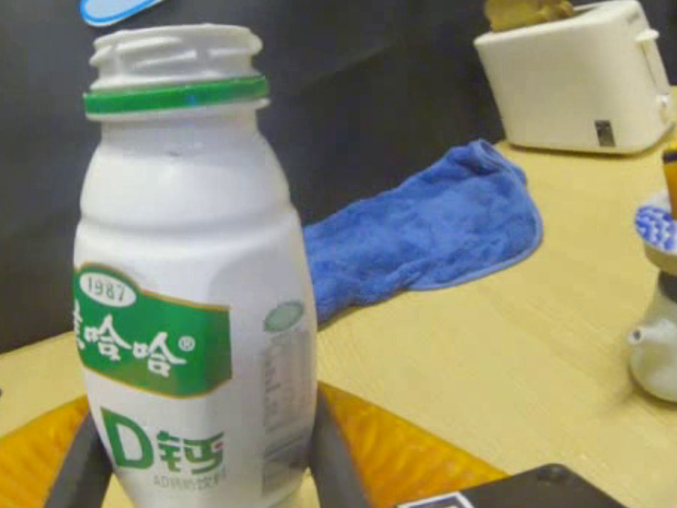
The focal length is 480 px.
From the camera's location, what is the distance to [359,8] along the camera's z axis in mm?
502

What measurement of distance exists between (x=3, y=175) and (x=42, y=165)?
51 mm

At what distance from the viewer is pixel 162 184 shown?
0.278 feet

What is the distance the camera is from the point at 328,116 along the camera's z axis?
53.7 cm

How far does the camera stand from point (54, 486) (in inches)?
3.24

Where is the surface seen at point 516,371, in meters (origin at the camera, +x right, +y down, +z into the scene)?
(0.120, 0.087, 0.287)

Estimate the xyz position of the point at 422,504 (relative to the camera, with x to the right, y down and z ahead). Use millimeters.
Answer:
(21, 57, 82)

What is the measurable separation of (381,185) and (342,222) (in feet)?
0.360

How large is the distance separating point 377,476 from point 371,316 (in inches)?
11.80

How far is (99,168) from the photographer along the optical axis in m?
0.087

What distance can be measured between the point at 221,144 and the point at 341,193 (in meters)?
0.489

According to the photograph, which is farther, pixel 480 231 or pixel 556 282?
pixel 480 231

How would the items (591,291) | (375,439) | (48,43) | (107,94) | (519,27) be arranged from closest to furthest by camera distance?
(107,94) < (375,439) < (591,291) < (48,43) < (519,27)

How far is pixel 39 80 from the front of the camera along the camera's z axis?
0.411 metres

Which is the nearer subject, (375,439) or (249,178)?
(249,178)

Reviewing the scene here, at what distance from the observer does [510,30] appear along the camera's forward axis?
508 millimetres

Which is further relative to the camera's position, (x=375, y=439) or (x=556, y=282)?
(x=556, y=282)

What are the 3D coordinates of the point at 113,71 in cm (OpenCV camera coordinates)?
(-4.4, -4.1, 8.0)

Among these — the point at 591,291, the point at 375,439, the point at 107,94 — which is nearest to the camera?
the point at 107,94

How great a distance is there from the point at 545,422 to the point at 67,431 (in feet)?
0.794

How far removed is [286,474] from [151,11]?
0.517 meters

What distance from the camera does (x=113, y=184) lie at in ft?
0.278

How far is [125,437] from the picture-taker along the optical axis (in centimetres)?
10.2
